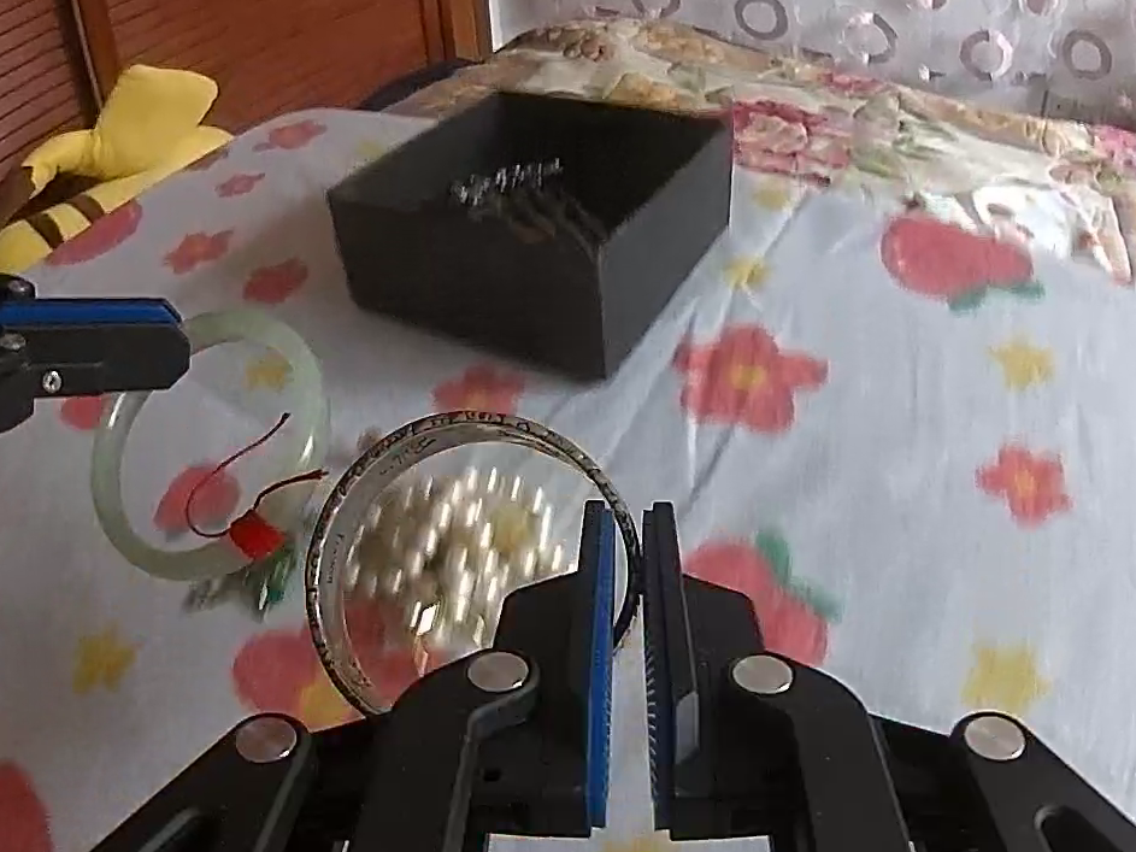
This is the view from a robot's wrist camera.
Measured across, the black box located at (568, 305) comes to fifteen centimetres.
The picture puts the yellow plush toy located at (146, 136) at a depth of sixty-five centimetres.
